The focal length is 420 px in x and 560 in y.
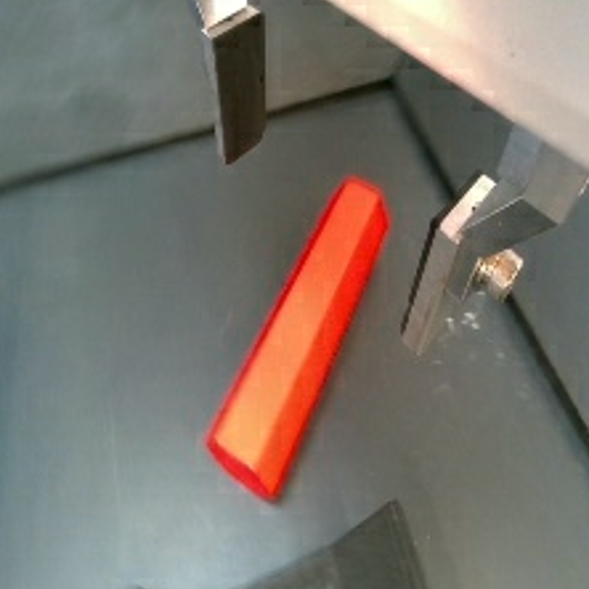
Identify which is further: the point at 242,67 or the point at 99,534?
the point at 99,534

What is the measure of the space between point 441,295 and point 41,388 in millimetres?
232

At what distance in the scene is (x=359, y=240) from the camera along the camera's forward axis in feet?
0.81

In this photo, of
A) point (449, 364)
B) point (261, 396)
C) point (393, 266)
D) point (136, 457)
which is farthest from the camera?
point (393, 266)

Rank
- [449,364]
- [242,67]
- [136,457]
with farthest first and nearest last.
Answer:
1. [449,364]
2. [136,457]
3. [242,67]

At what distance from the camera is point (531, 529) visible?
0.21m

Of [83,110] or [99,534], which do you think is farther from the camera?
[83,110]

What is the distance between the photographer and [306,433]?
23.1cm

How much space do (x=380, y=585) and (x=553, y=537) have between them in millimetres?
99

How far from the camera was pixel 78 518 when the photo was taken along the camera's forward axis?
0.21 metres

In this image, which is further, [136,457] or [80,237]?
[80,237]

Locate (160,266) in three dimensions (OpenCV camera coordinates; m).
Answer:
(-0.091, -0.014, 0.281)

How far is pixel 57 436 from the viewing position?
23.0 centimetres

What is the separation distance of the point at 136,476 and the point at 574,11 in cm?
22.9

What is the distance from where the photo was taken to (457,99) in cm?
31.1

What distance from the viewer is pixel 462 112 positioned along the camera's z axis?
12.05 inches

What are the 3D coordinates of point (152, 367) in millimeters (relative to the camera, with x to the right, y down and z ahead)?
(-85, 33, 249)

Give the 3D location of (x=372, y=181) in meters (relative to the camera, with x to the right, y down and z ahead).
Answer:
(0.059, -0.064, 0.316)

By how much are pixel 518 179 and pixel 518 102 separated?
0.112 feet

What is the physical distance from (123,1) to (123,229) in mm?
125

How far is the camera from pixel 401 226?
11.70 inches

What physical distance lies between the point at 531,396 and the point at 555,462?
0.03 meters

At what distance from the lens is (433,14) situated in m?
0.07
